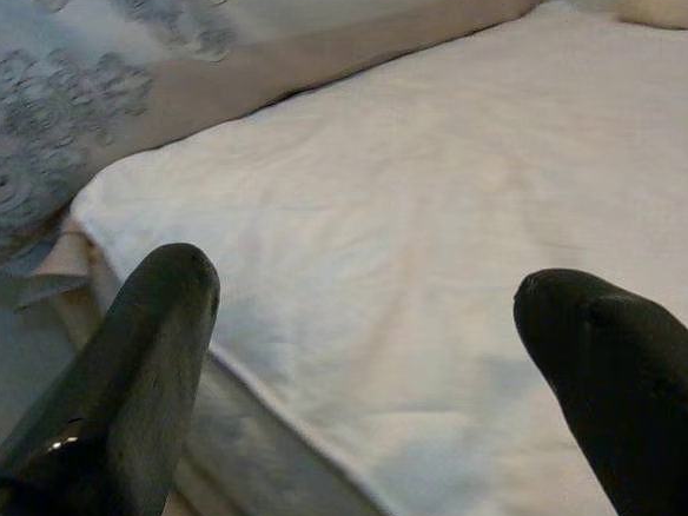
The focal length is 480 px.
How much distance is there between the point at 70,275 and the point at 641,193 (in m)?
0.605

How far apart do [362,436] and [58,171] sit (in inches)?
18.46

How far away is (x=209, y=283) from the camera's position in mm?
98

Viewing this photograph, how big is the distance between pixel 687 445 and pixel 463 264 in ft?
0.981

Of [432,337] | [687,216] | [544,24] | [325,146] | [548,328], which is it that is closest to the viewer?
[548,328]

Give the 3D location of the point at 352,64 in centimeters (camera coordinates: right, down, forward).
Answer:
(1.5, -32.6, 79.1)

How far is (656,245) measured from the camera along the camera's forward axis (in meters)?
0.359

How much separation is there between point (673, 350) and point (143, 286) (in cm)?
8.2

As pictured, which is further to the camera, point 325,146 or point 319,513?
point 325,146

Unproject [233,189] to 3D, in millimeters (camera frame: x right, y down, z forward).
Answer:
(-109, -68, 468)

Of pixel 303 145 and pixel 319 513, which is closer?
pixel 319 513

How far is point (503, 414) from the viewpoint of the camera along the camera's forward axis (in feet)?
0.875

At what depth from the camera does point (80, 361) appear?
0.063 m

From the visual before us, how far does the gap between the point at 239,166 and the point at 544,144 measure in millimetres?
327

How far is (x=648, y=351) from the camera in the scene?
0.226ft

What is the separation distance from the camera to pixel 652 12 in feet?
3.021

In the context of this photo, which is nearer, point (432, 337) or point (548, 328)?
point (548, 328)

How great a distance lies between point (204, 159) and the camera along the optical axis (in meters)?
0.531

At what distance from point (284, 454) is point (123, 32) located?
0.519 meters

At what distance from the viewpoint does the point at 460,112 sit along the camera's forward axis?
1.975ft

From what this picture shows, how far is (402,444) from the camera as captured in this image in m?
0.265

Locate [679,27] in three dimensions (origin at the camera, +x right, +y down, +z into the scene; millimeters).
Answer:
(631, -434, 897)

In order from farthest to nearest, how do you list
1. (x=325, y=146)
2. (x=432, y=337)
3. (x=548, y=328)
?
(x=325, y=146), (x=432, y=337), (x=548, y=328)
